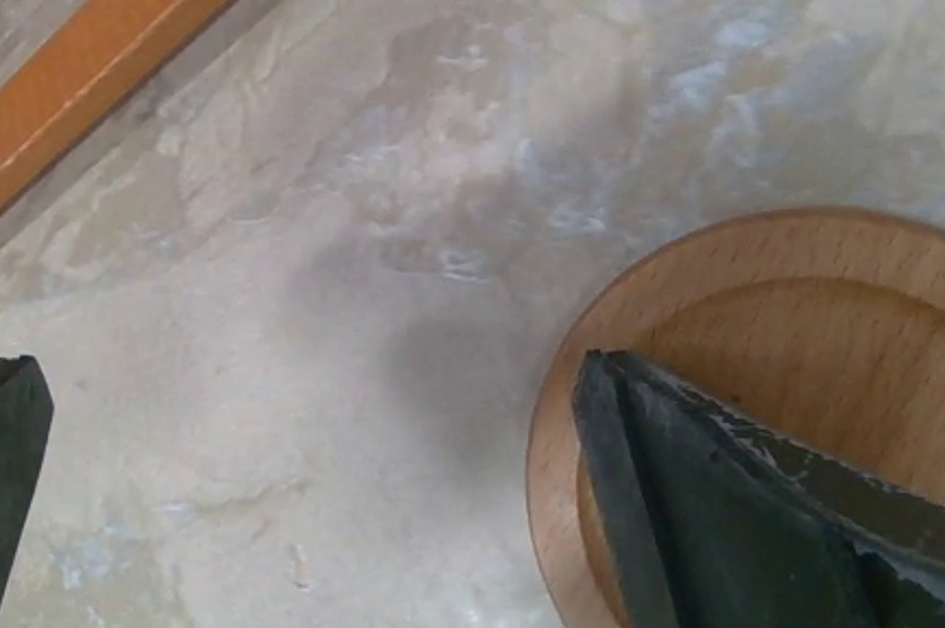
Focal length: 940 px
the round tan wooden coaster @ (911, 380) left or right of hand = right
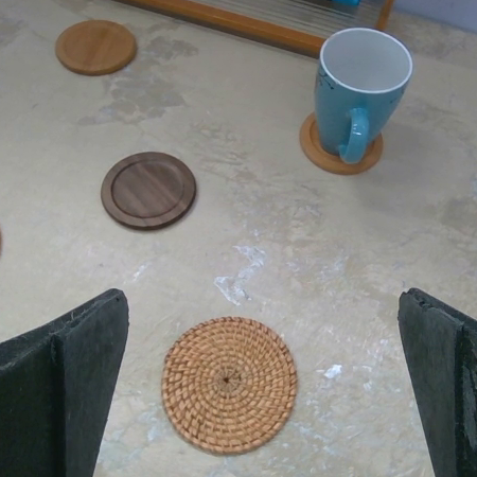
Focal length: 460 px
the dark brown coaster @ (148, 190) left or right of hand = left
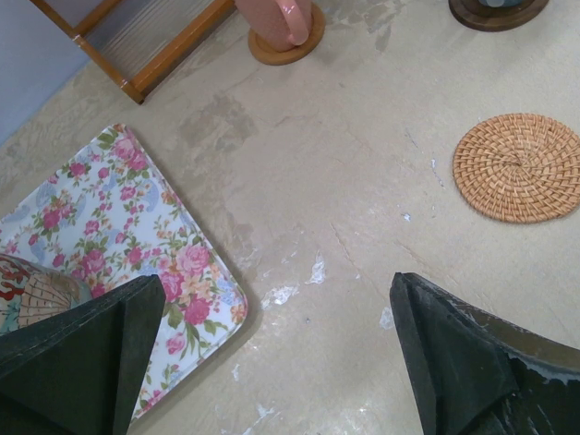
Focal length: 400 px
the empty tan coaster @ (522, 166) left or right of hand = right
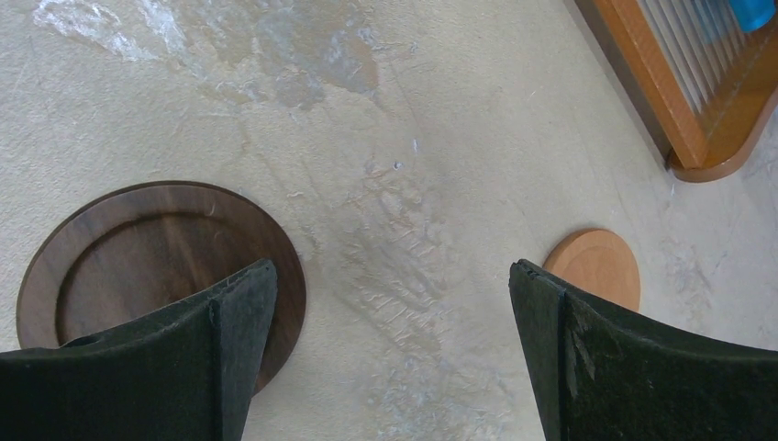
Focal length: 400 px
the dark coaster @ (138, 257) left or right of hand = left
